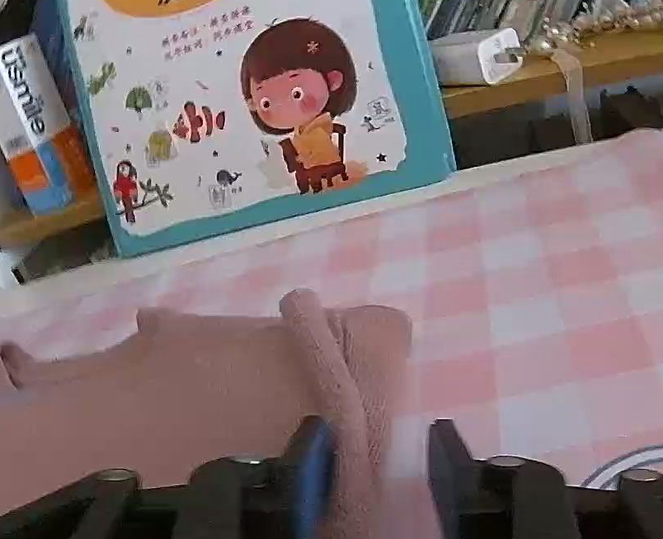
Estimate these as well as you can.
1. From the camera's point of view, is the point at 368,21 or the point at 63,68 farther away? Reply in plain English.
Of the point at 63,68 and the point at 368,21, the more remote from the camera is the point at 63,68.
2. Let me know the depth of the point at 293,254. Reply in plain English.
The camera depth at the point at 293,254 is 33.2 cm.
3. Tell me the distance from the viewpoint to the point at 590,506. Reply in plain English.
The camera depth at the point at 590,506 is 8.2 cm.
